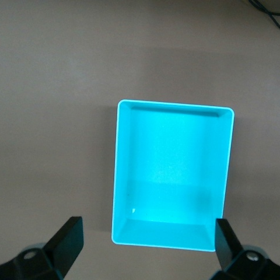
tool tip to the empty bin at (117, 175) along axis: 33.3 centimetres.
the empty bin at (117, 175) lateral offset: Left by 9.4 centimetres.
